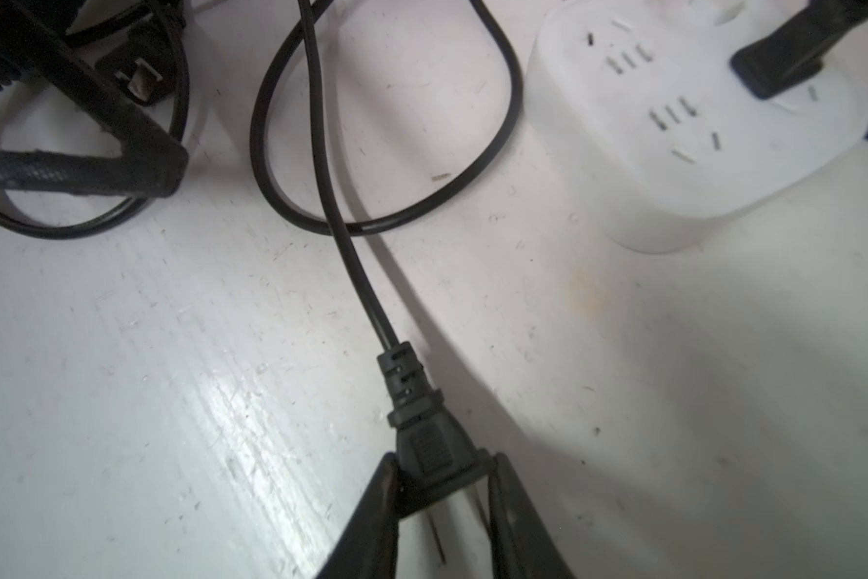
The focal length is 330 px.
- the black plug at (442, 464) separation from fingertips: 1.2 centimeters
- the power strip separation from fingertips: 11.7 centimeters
